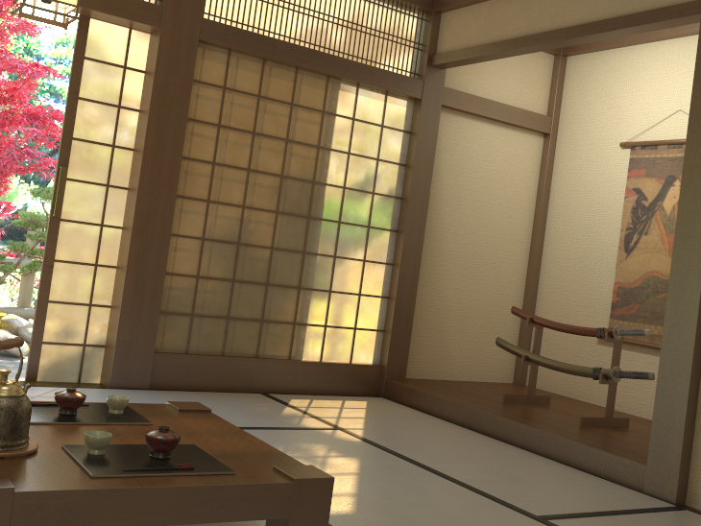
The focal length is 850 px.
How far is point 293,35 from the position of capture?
19.0ft

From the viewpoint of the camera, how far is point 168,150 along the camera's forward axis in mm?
5272

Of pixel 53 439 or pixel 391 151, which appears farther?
pixel 391 151

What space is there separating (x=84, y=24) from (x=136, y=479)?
12.2ft

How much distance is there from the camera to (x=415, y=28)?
20.8 ft

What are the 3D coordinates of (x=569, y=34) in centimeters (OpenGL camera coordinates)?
(134, 140, -516)

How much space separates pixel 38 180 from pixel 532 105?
6.83 meters

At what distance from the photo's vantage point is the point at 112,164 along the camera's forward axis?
5.30m

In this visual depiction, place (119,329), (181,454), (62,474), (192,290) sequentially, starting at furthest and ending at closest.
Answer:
(192,290)
(119,329)
(181,454)
(62,474)

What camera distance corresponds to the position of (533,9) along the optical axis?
551 cm

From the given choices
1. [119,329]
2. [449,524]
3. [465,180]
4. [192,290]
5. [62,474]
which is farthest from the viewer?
[465,180]

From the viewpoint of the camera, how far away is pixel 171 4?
5.21m

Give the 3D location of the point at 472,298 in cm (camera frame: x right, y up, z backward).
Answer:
(97, -28, -680)

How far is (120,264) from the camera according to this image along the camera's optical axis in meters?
5.29

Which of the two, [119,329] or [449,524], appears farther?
[119,329]

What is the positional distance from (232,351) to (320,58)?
209cm

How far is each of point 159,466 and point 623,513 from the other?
2.44 metres

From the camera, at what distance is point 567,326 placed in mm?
5700

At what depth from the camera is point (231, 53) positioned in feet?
18.2

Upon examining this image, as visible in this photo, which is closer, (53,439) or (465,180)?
(53,439)

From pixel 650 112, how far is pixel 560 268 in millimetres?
1409

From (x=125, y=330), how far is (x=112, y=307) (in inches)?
7.8

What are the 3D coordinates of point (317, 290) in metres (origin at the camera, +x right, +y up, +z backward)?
(-0.23, -0.19, -6.04)
